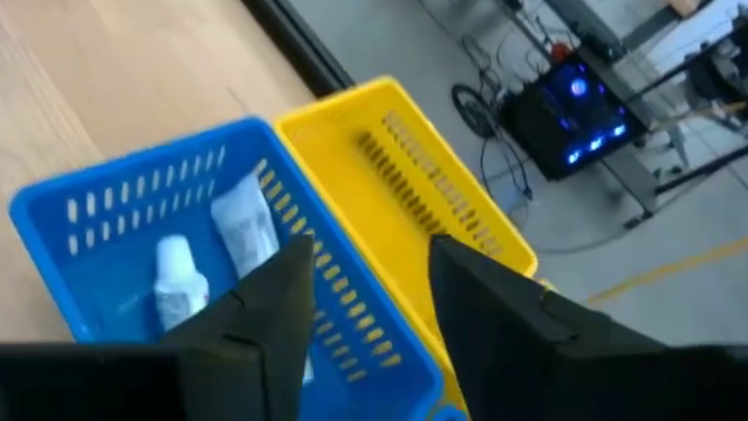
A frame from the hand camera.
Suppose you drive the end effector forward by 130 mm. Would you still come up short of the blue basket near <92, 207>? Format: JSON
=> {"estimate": false}
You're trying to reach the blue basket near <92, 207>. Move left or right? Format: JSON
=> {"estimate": "left"}
